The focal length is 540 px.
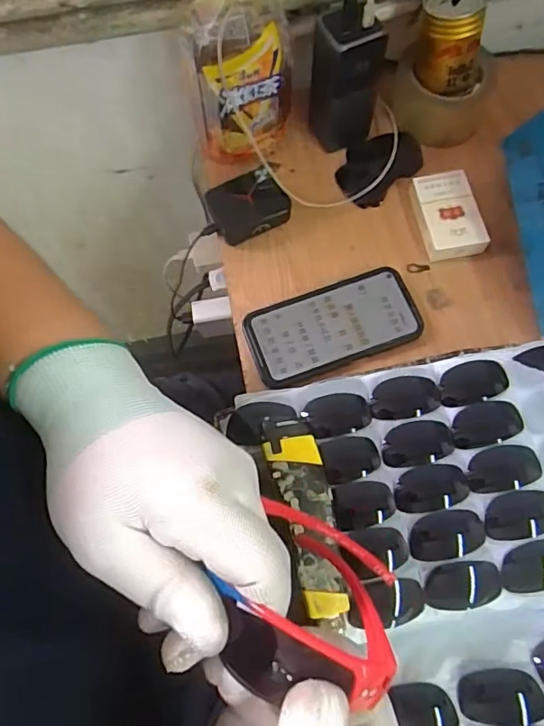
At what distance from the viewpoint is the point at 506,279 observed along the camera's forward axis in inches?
21.63

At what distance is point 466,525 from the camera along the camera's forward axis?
1.347ft

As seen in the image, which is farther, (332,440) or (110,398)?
(332,440)

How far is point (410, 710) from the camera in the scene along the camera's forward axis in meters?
0.369

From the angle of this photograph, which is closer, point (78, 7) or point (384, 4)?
point (78, 7)

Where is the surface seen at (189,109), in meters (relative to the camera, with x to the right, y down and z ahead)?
(-0.097, -0.294, 0.638)

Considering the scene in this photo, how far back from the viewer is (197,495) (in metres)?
0.192

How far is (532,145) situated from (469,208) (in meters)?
0.089

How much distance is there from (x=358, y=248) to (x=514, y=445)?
0.858 feet

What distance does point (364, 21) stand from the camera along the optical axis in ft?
1.605

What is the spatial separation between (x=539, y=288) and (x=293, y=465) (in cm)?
29.5

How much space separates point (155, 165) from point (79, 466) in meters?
0.620

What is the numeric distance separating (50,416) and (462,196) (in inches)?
18.80

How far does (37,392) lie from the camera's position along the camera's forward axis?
23.6 cm

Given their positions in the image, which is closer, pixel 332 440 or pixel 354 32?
pixel 332 440

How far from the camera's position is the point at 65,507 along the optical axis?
0.674ft

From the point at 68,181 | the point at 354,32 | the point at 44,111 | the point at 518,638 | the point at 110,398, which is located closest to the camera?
the point at 110,398

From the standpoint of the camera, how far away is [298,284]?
55.5cm

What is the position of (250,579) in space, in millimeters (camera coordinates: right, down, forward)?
(-8, 78, 188)

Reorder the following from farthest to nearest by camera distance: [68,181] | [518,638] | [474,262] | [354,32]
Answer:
[68,181] → [474,262] → [354,32] → [518,638]

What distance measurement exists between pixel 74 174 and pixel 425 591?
2.181 feet

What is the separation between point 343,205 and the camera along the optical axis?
1.892 feet

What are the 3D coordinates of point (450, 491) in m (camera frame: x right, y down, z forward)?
(0.142, 0.103, 0.422)
